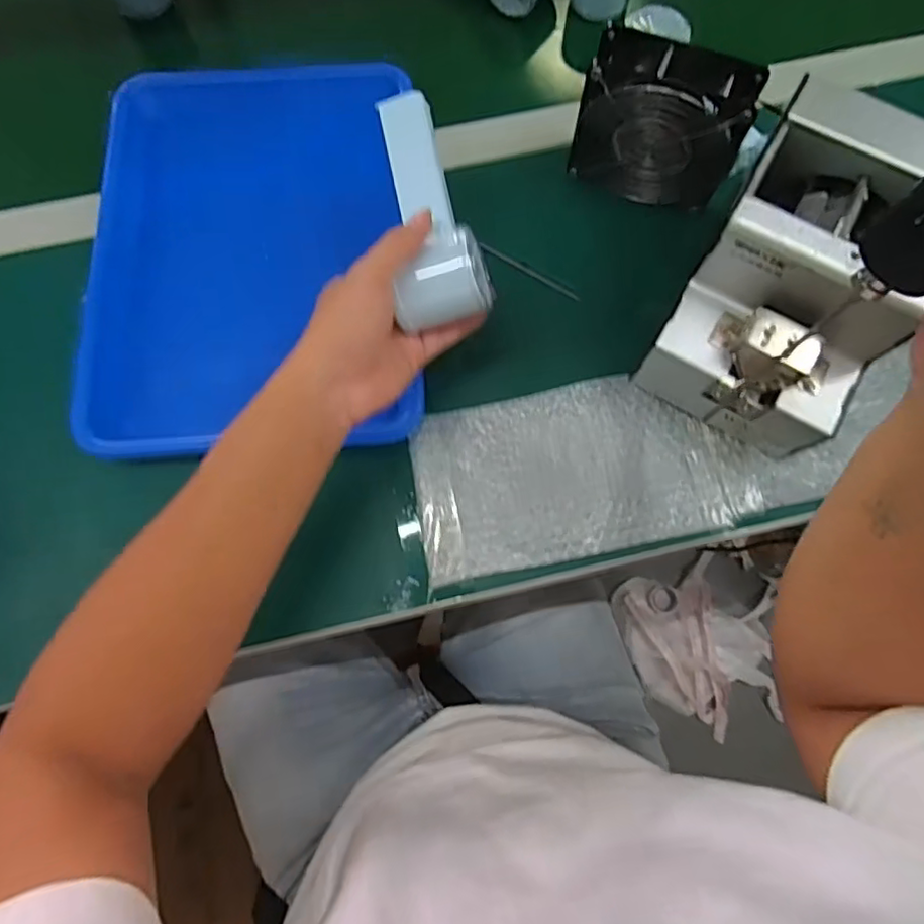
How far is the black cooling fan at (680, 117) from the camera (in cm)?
46.7
